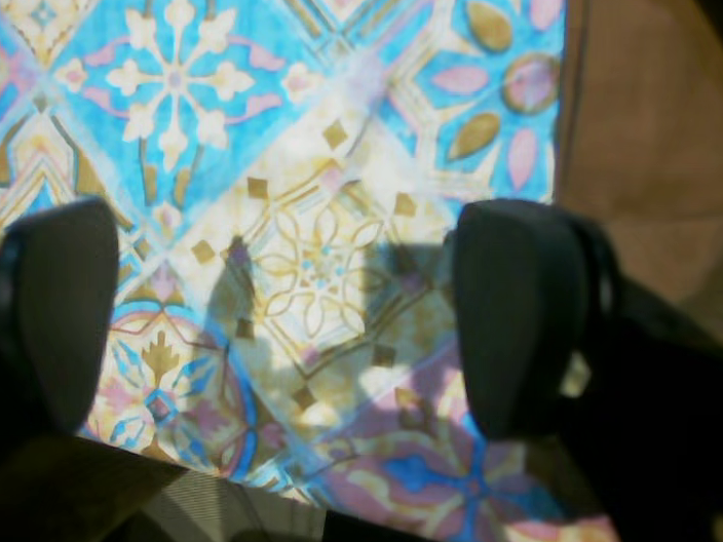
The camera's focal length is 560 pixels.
From the camera, how far is point (704, 74), in centimeters?
Around 16.2 cm.
What distance is point (357, 275) from the camera at, in centimeters?
Around 19.4 cm.
Is it point (167, 438) or point (341, 89) that's farther from the camera?
Point (167, 438).
Say which is more distant from the camera: point (111, 505) or point (469, 131).
Point (111, 505).
please estimate depth for point (69, 65)
(Unit: centimeters)
Around 21.2 cm.
How long would a straight line from point (167, 438) to point (111, 505) be, in centimeters?
Around 53.0 cm.
How far apart, point to point, are point (357, 275) and point (469, 131), in centimeters?
Around 5.9 cm.
Give the 3D distance separating point (69, 65) and point (704, 74). (Unit: centimeters)
Around 21.8 cm.
